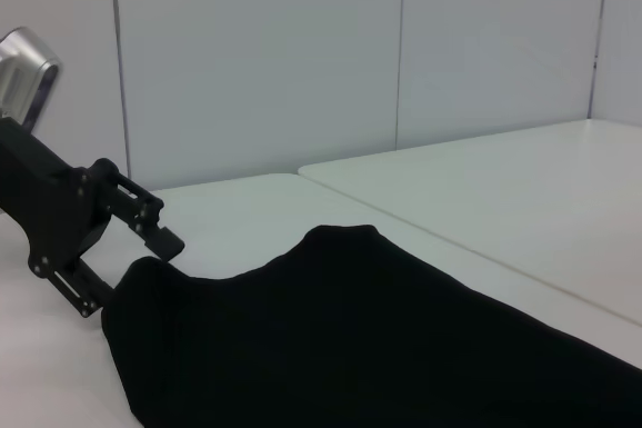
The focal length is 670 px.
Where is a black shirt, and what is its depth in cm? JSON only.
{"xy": [375, 340], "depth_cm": 43.7}
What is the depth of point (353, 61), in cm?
88.8
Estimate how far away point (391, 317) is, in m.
0.467
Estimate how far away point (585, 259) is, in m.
0.572
